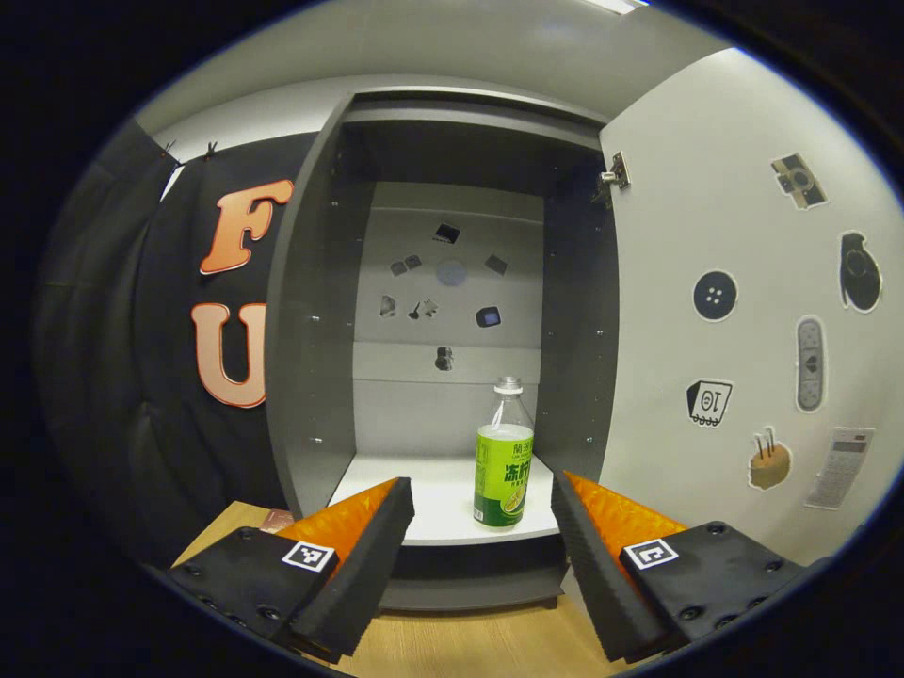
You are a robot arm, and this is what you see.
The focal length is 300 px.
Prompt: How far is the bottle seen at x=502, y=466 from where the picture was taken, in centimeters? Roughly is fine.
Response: Roughly 28 cm.

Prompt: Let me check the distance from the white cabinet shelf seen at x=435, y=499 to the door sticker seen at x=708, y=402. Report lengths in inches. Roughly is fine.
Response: Roughly 14 in.

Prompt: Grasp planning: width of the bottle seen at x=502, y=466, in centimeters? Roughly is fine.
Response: Roughly 6 cm.

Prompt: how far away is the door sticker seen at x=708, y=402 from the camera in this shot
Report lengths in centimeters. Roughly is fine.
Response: Roughly 19 cm.

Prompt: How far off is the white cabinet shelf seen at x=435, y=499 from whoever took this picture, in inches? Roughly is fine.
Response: Roughly 14 in.

